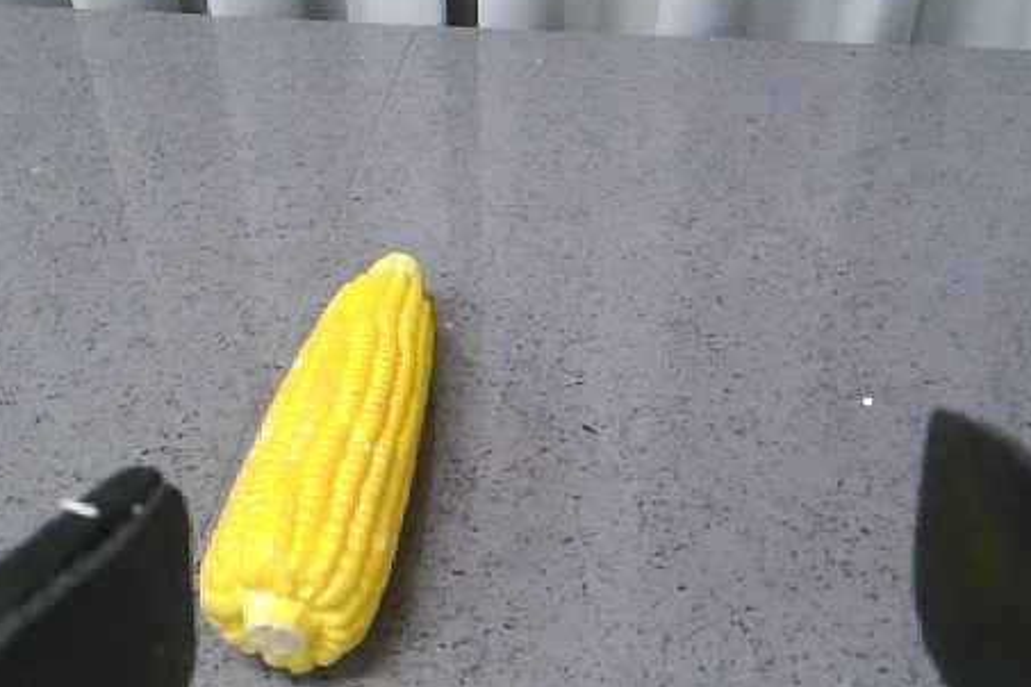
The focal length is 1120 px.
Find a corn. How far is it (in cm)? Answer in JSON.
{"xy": [301, 553], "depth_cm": 30.3}
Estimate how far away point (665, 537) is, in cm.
36.6
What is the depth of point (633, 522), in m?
0.37
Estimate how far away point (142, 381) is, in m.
0.42
